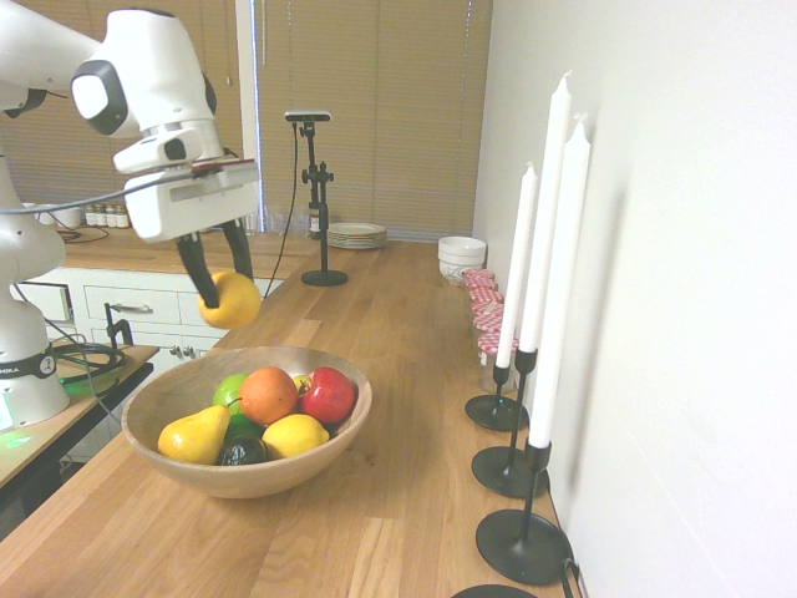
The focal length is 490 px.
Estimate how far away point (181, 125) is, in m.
0.56
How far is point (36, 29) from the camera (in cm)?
66.9
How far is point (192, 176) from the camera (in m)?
0.59
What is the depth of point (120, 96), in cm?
56.6
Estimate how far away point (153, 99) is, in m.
0.55
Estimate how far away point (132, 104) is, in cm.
57.0
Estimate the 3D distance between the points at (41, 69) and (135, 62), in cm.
26.5
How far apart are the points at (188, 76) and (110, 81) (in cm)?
8.9
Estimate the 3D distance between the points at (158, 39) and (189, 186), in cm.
15.9
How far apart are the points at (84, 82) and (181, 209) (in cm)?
19.1
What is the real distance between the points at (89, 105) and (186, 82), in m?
0.13
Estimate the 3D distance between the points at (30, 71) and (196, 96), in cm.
30.8
